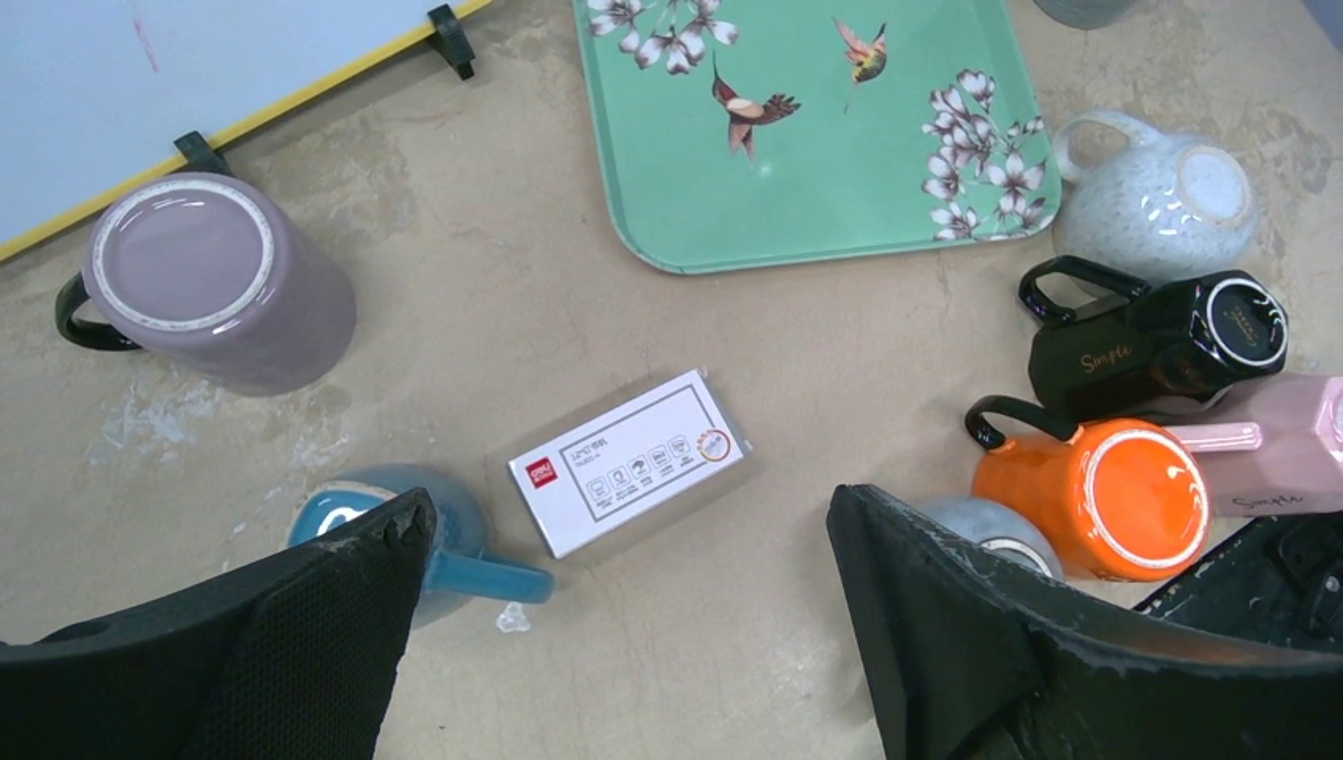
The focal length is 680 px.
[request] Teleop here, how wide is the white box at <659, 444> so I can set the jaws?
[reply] 5.4 centimeters or so.
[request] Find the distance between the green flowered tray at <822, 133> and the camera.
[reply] Roughly 45.1 centimeters.
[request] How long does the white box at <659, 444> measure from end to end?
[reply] close to 11.0 centimeters
